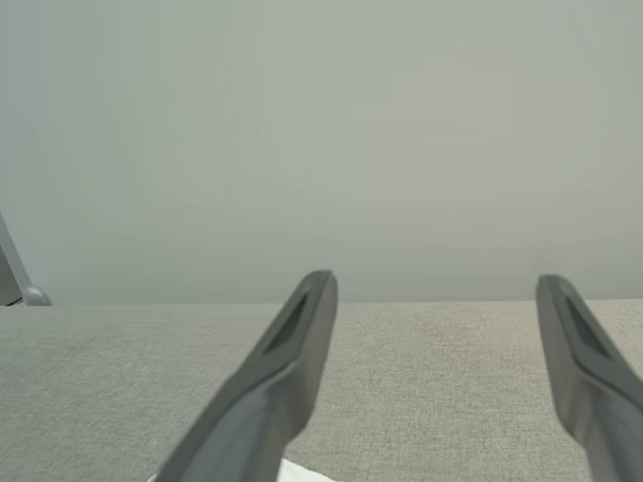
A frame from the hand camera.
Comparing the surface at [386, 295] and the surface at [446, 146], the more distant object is the surface at [386, 295].
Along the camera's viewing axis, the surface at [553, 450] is twenty-five centimetres out.
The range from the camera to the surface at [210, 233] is sixty-nine centimetres.
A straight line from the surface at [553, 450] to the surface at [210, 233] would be fifty-two centimetres long.
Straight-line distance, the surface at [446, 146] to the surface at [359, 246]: seventeen centimetres.
